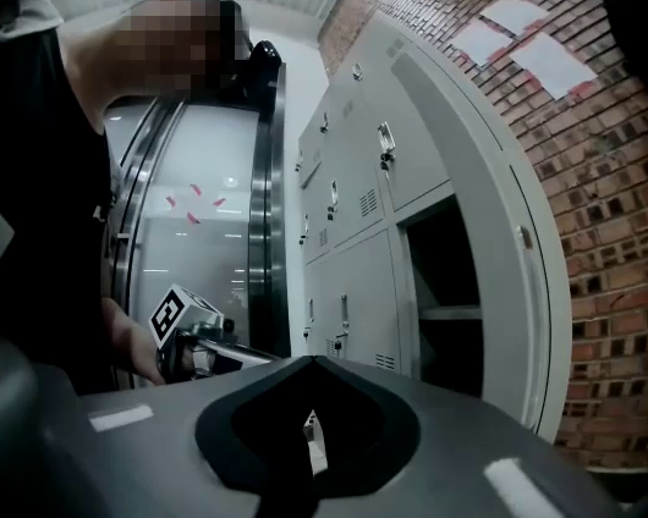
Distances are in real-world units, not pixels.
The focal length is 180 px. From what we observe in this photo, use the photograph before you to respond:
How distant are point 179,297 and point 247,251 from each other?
3.116ft

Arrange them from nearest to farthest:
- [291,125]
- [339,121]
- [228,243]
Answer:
1. [339,121]
2. [228,243]
3. [291,125]

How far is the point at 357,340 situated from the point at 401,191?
1.405ft

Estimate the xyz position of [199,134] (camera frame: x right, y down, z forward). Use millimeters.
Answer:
(-993, -1031, 1184)

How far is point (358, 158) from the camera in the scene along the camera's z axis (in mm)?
572

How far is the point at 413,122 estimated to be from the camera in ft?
1.204

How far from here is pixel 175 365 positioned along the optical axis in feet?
0.478

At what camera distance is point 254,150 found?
132.0 cm

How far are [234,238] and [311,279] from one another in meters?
0.577

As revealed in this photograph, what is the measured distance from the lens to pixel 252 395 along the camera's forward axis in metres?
0.061

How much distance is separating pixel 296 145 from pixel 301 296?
3.345 ft

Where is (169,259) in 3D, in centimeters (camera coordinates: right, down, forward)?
(-88.8, -1.1, 87.2)

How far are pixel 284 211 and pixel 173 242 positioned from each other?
2.275ft

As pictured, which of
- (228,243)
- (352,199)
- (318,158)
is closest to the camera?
(352,199)

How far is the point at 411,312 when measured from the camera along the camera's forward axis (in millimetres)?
365

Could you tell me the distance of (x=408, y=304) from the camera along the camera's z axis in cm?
37.3

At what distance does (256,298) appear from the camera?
1.001m

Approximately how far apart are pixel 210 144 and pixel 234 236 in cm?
84.0

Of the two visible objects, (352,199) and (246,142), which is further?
(246,142)

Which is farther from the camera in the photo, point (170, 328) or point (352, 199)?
point (352, 199)

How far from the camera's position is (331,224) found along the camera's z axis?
0.716 m

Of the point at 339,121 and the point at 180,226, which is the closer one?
the point at 339,121

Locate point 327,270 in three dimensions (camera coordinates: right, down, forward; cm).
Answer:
(1.2, 4.6, 73.1)
